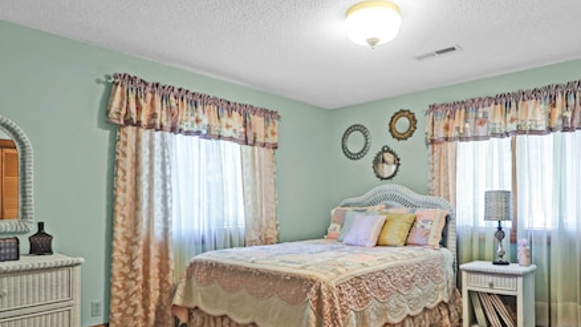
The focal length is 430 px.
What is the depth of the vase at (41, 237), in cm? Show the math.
Edge pixels: (40, 221), (40, 255)
True size ≈ 23.4 cm
Size in the image = 255 − 221 = 34 px
Depth = focal length × true size / size in the image = 430 × 23.4 / 34 = 295.9 cm
